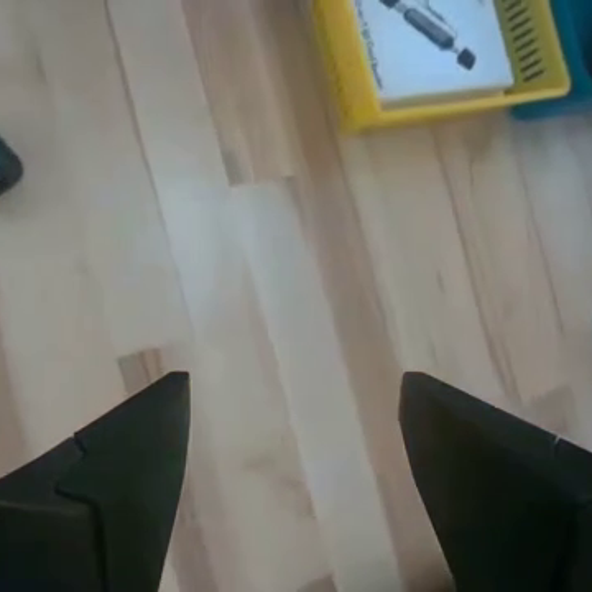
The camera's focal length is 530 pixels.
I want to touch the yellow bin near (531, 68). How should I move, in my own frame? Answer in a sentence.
My fingers reach the yellow bin once I move 178 millimeters to the right, 77 millimeters up and 286 millimeters forward.
